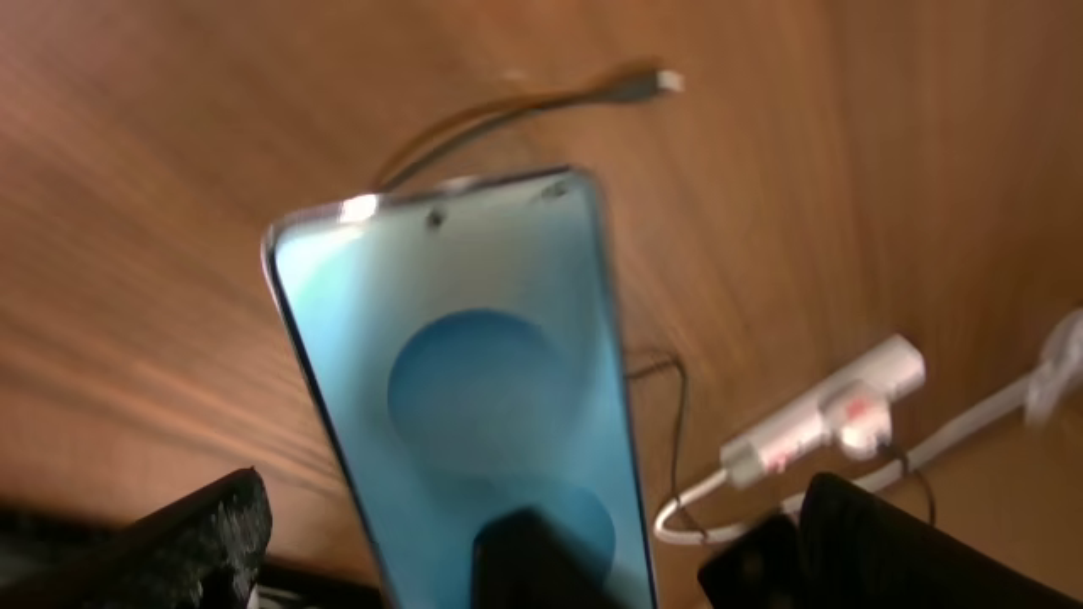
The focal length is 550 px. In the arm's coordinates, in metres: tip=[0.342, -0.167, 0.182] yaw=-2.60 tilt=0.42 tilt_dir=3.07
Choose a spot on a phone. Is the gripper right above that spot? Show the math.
Phone: pixel (442, 288)
Where the gripper would land: (482, 359)
Offset right in the picture ≈ -0.005 m
Offset up in the picture ≈ 0.016 m
Picture right, in the arm's axes = (cos(yaw), sin(yaw)) = (cos(-2.60), sin(-2.60)) = (-0.857, -0.516)
Picture up, in the arm's axes = (-sin(yaw), cos(yaw)) = (0.516, -0.857)
Move = offset right × picture right + offset up × picture up = -0.005 × (-0.857, -0.516) + 0.016 × (0.516, -0.857) = (0.013, -0.011) m
Goal = tip + move = (0.342, -0.167) + (0.013, -0.011) = (0.355, -0.178) m
Length of the move = √(0.013² + (-0.011)²) = 0.017 m
Lined up (within 0.02 m)? 0.017 < 0.02, so yes
